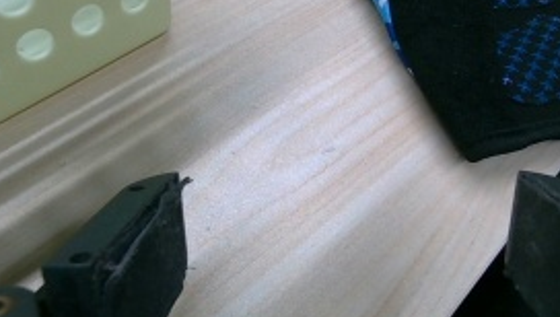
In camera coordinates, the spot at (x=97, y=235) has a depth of seven centimetres.
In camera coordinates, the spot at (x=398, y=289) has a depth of twelve centimetres.
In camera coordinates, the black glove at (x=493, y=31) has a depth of sixteen centimetres.
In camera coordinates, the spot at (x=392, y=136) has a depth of fifteen centimetres.
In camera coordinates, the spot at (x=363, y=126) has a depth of fifteen centimetres.
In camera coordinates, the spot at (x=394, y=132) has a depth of fifteen centimetres.
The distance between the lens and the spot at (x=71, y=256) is six centimetres.
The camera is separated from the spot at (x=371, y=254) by twelve centimetres.
